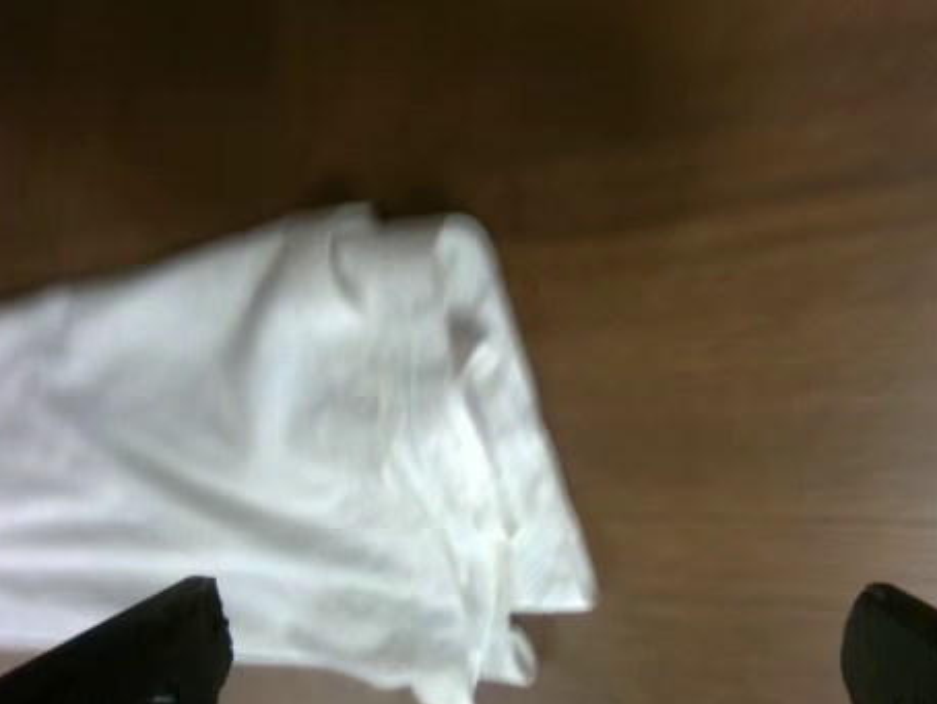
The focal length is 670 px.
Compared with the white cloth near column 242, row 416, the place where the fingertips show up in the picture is lower.
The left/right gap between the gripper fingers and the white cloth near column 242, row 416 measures 10.6 centimetres left.
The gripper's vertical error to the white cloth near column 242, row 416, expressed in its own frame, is 4.3 centimetres down.
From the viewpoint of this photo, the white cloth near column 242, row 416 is 23.9 centimetres away.
